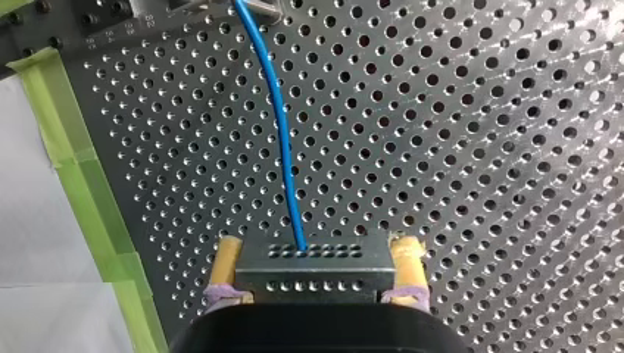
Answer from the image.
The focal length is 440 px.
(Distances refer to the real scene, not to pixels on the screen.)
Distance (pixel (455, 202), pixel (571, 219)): 8.1 centimetres
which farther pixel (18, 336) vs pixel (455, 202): pixel (18, 336)
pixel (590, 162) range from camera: 30.8 centimetres
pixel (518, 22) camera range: 29.5 centimetres
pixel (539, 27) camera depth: 29.3 centimetres
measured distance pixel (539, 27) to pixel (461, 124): 7.8 centimetres
